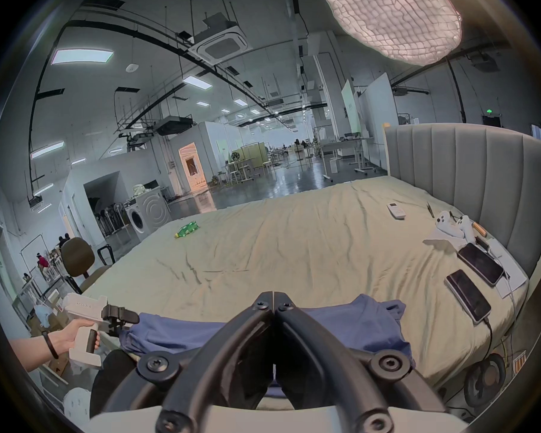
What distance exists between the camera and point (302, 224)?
2.312ft

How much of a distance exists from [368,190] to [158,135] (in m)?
9.03

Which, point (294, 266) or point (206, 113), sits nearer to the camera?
point (294, 266)

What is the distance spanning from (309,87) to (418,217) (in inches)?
316.35

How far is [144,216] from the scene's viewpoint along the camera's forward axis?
231.4 centimetres

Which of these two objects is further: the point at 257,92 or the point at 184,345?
the point at 257,92

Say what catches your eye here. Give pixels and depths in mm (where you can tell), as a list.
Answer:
- shirt (358,321)
- remote (396,209): 573 mm
- padded headboard (468,183)

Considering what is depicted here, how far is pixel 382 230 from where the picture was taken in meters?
0.50

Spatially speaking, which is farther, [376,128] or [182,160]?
[182,160]

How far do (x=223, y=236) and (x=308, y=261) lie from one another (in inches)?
18.64

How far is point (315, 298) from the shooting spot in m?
0.35

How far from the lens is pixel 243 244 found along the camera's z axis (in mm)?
678

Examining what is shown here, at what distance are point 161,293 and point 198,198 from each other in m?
5.72

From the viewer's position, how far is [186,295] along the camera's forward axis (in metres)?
0.46

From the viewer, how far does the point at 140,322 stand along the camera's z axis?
35.3 centimetres

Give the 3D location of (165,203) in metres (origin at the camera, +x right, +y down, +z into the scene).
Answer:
(-1.956, -0.247, 2.768)

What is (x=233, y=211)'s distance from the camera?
1148 mm

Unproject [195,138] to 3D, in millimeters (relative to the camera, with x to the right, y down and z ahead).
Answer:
(-3433, -3571, 6777)
